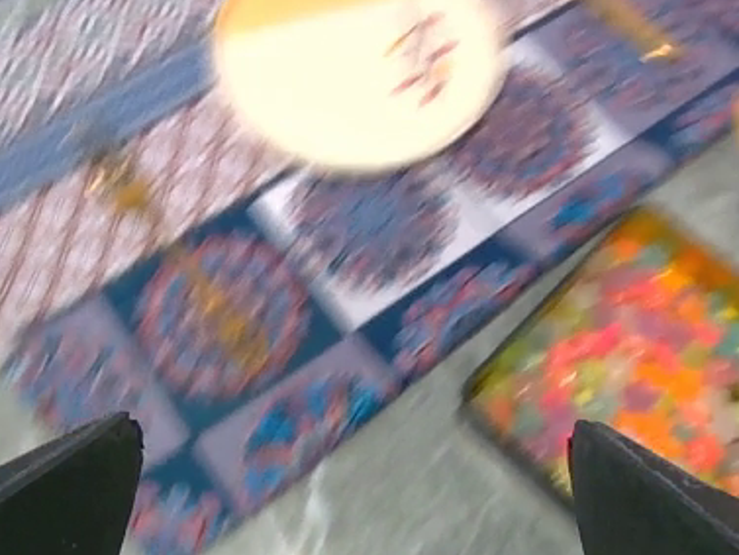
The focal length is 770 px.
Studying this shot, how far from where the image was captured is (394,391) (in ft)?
1.482

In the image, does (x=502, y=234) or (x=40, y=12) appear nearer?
(x=502, y=234)

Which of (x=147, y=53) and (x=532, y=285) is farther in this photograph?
(x=147, y=53)

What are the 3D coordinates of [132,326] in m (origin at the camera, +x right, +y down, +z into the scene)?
(-0.148, 0.031, 0.480)

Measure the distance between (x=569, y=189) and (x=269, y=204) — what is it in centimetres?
19.9

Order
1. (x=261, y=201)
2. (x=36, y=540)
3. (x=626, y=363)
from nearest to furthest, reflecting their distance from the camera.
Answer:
(x=36, y=540) < (x=626, y=363) < (x=261, y=201)

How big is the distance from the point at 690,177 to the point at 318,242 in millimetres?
256

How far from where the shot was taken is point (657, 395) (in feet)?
1.466

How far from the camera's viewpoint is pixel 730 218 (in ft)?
1.674

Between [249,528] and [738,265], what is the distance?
349 mm

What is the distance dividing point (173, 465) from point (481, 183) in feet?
0.880

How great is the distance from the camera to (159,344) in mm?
475

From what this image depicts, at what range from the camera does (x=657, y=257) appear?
0.481 m

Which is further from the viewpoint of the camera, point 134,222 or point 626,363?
point 134,222

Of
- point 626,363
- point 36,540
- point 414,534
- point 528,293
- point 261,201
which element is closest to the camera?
point 36,540

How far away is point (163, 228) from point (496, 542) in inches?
11.35

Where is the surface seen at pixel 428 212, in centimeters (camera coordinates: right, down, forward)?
(3.9, -4.2, 51.3)

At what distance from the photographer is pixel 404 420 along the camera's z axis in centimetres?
45.4

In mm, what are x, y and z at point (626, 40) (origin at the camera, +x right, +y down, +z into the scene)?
(188, -172, 571)

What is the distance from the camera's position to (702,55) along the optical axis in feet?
1.848

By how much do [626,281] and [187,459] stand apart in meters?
0.288

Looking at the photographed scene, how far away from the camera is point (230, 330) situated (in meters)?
0.479

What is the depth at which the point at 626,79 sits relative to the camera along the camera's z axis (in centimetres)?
55.7
